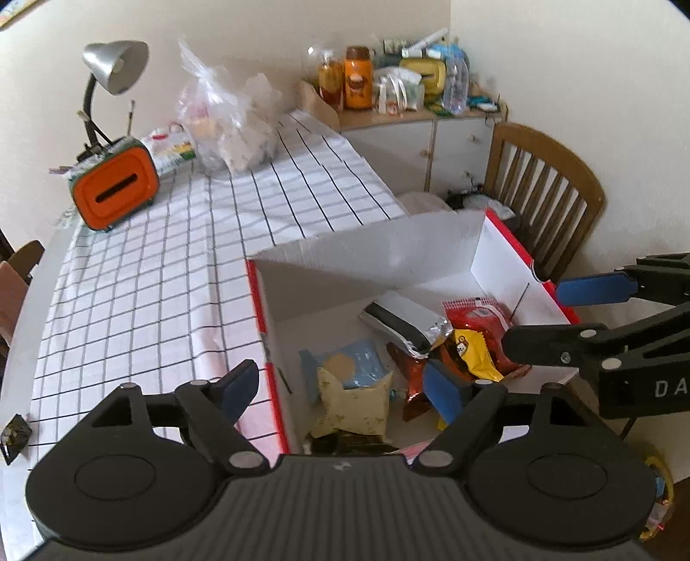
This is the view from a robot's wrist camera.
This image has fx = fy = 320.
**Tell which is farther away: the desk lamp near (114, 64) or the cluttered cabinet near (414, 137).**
Farther: the cluttered cabinet

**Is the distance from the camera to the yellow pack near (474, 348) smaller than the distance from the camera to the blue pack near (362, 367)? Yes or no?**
Yes.

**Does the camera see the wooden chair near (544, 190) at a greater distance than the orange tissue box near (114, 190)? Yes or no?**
Yes.

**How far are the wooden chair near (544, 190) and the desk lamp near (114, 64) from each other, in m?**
Straight line: 1.194 metres.

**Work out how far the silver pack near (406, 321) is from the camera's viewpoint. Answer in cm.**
The depth is 32.0 centimetres.

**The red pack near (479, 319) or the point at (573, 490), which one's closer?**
The point at (573, 490), it seems.

